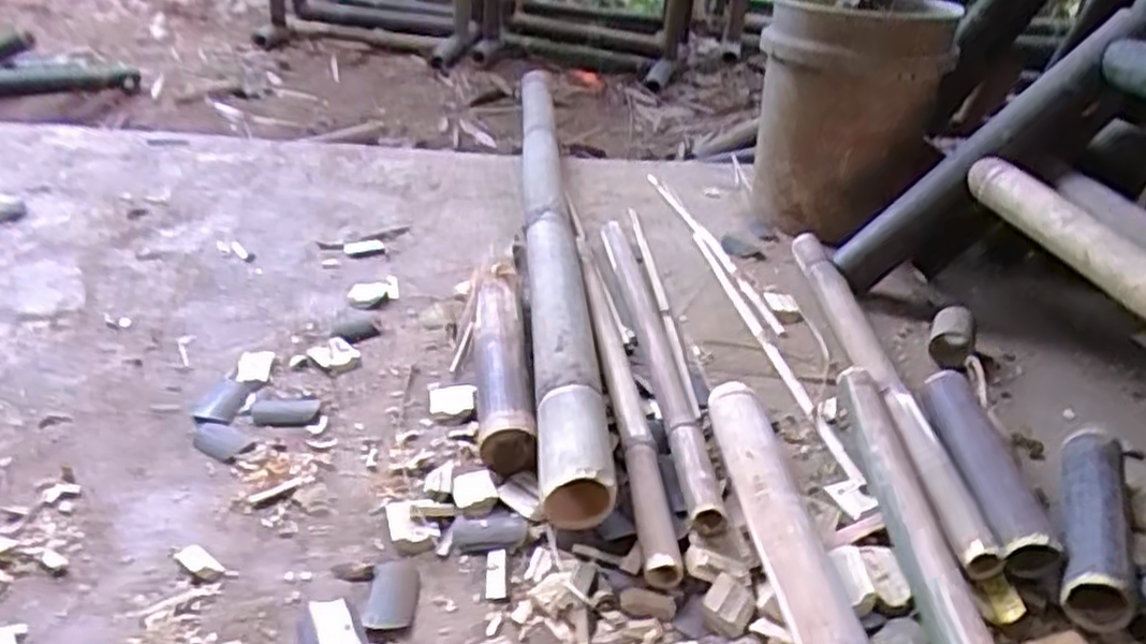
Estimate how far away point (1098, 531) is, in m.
0.77
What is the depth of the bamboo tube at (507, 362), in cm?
95.2
